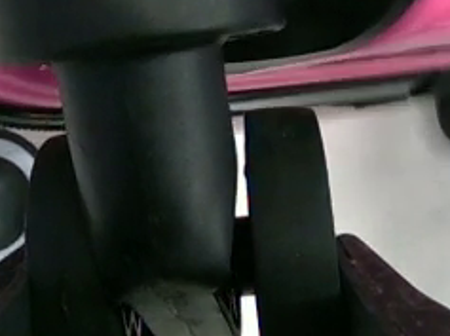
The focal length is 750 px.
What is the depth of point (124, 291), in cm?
11.0
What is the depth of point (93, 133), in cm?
9.9
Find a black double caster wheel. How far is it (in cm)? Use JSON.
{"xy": [289, 264], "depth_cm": 11.9}
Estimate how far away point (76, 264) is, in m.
0.115
